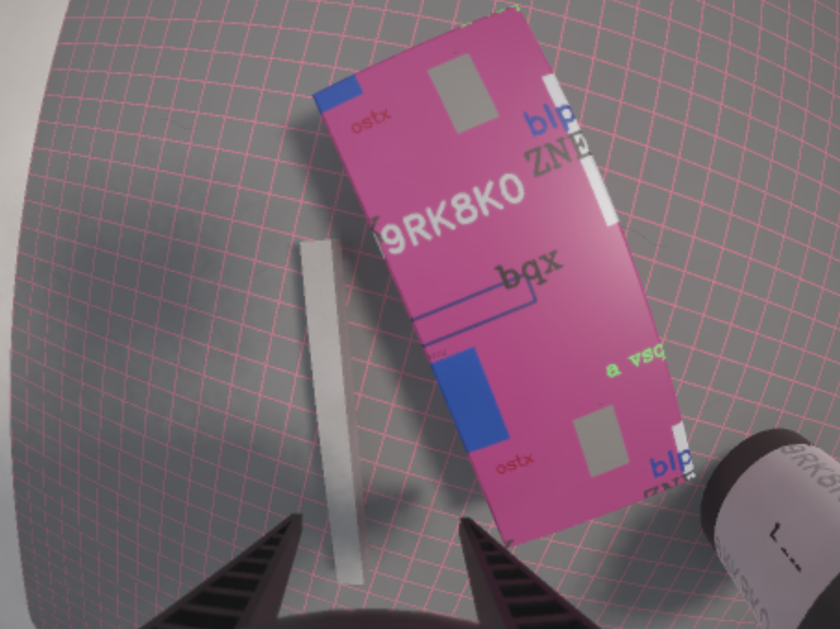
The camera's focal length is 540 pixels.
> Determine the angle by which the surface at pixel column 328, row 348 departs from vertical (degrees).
90 deg.
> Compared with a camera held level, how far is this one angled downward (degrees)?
79 deg.
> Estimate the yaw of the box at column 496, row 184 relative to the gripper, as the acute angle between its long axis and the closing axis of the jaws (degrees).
65 deg.
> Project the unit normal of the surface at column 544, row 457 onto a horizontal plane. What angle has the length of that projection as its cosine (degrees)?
90 deg.
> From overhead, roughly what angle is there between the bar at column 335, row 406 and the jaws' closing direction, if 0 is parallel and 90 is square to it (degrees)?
85 deg.
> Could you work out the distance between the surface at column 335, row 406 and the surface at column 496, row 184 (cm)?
8cm.
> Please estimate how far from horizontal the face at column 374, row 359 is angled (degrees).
0 deg.
